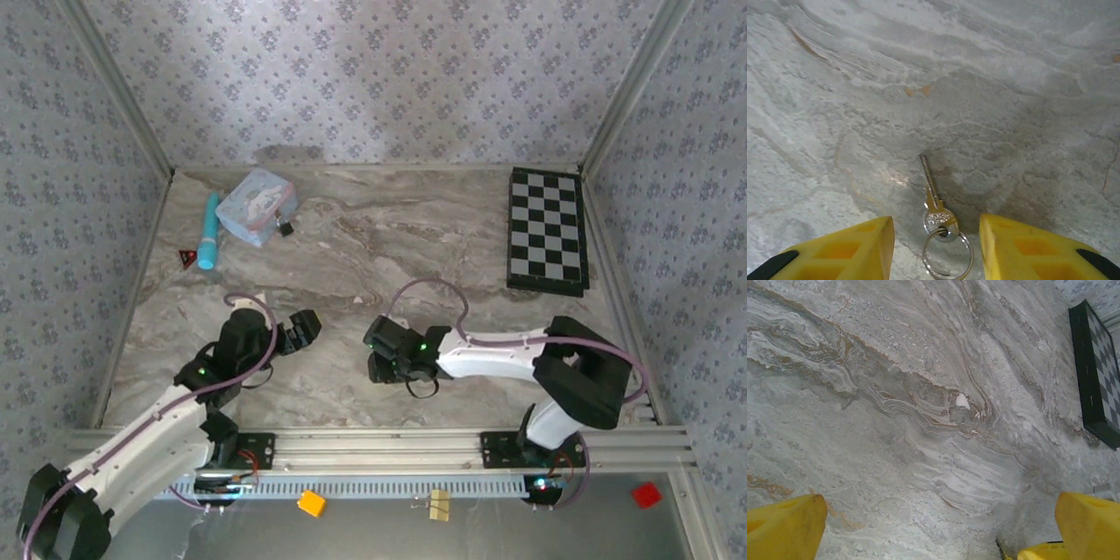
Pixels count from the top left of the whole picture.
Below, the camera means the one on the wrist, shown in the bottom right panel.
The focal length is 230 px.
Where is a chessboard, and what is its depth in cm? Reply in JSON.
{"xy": [1096, 379], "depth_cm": 48.8}
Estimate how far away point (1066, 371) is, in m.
0.49
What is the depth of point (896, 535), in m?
0.18
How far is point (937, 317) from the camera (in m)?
0.27
